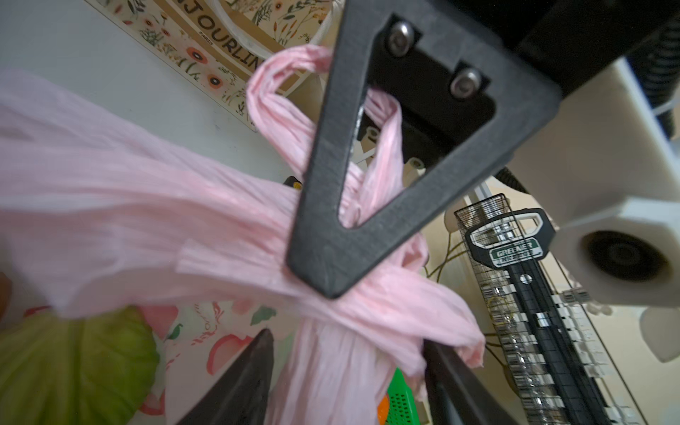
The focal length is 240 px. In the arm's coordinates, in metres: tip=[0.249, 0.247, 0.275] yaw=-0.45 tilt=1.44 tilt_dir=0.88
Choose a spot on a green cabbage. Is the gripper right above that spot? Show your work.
Green cabbage: at (76, 368)
Where the gripper would land: (346, 342)
Error right in the picture ~ -0.023 m
Error up in the picture ~ 0.015 m (as if seen from straight overhead; perspective puts the point's pixel below the landing spot)
Picture right, in the arm's axes = (cos(yaw), sin(yaw)) = (cos(-0.45), sin(-0.45)) = (0.900, -0.435)
Picture up, in the arm's axes = (-sin(yaw), cos(yaw)) = (0.435, 0.900)
Move = error right * picture right + error up * picture up = -0.023 * (0.900, -0.435) + 0.015 * (0.435, 0.900) = (-0.014, 0.024) m
Goal = tip + move = (0.249, 0.247) + (-0.014, 0.024) = (0.235, 0.271) m
Length of the move = sqrt((-0.014)**2 + 0.024**2) = 0.028 m
Lined up (within 0.02 m)? 0.028 >= 0.02, so no
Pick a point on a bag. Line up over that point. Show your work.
Bag: at (114, 177)
Where the gripper would land: (346, 342)
Error right in the picture ~ -0.086 m
Error up in the picture ~ 0.010 m
Picture right, in the arm's axes = (cos(yaw), sin(yaw)) = (cos(-0.45), sin(-0.45)) = (0.900, -0.435)
Picture up, in the arm's axes = (-sin(yaw), cos(yaw)) = (0.435, 0.900)
Move = error right * picture right + error up * picture up = -0.086 * (0.900, -0.435) + 0.010 * (0.435, 0.900) = (-0.073, 0.046) m
Goal = tip + move = (0.249, 0.247) + (-0.073, 0.046) = (0.176, 0.293) m
Length of the move = sqrt((-0.073)**2 + 0.046**2) = 0.086 m
Lined up already (within 0.02 m)? 0.086 >= 0.02, so no
